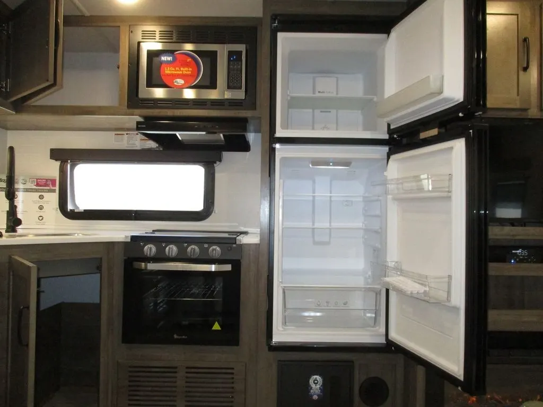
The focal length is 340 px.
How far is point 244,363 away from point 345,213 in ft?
3.76

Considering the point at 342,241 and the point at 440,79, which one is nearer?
the point at 440,79

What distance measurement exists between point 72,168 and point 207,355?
1.74 meters

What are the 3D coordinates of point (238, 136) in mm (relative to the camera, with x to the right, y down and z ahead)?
(-213, -432, 2160)

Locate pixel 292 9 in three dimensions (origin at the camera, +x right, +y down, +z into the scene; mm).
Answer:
(117, -1056, 1827)

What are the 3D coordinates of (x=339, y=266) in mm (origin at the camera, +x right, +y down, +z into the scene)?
(473, 436, 2326)

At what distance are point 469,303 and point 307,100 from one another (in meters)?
1.47

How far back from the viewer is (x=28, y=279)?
139cm

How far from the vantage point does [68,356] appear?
7.55ft

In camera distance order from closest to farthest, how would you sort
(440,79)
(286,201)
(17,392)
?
(440,79), (17,392), (286,201)

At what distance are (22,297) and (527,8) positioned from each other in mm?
2732

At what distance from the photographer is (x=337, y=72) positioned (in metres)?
2.31

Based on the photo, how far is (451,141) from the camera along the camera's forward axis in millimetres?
1317

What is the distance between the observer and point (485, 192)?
1.23m

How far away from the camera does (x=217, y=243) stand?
1904 mm

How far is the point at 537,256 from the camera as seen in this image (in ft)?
5.40

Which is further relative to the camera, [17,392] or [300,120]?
[300,120]

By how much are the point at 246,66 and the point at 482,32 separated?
3.98ft

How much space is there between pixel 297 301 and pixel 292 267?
0.73 feet

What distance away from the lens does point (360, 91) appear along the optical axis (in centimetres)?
232

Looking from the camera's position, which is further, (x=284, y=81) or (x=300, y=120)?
(x=300, y=120)

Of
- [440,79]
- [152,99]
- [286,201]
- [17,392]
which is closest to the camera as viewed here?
[440,79]

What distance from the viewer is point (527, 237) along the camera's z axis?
1.63 metres
